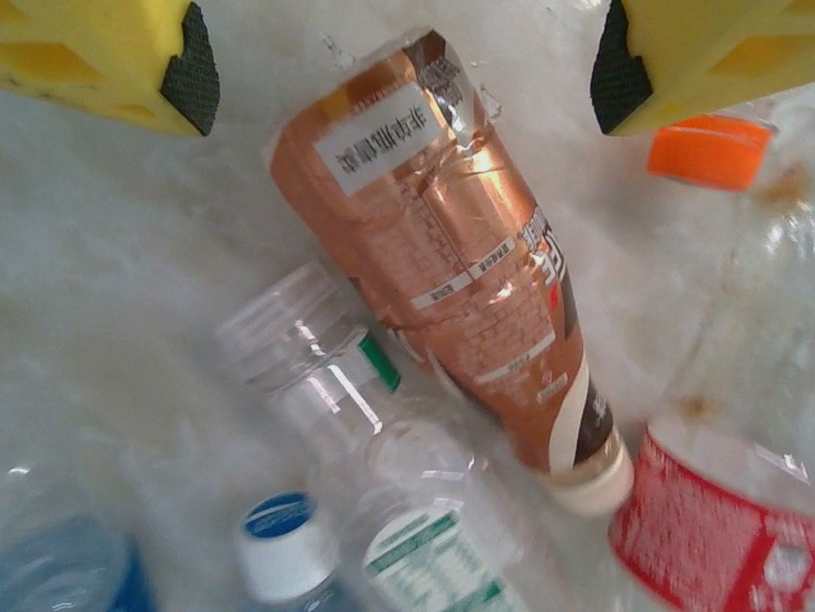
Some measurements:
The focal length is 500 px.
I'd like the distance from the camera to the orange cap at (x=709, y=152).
about 0.140 metres

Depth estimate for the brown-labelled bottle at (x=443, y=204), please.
about 0.116 metres

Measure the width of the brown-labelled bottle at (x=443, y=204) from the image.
about 0.053 metres

